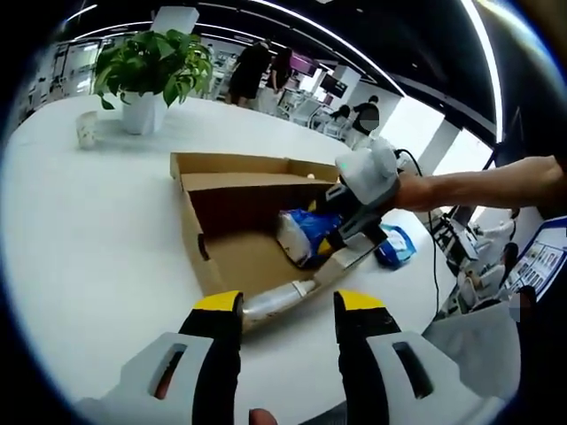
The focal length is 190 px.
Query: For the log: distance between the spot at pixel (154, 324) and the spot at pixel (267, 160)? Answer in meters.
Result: 0.389m
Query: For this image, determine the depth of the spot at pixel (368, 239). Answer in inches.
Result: 12.4in
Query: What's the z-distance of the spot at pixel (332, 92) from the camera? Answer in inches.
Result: 132.3in
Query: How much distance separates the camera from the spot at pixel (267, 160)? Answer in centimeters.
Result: 42.5cm
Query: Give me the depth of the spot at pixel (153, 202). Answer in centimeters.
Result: 25.2cm
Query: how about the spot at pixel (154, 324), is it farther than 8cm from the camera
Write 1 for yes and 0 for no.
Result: 1
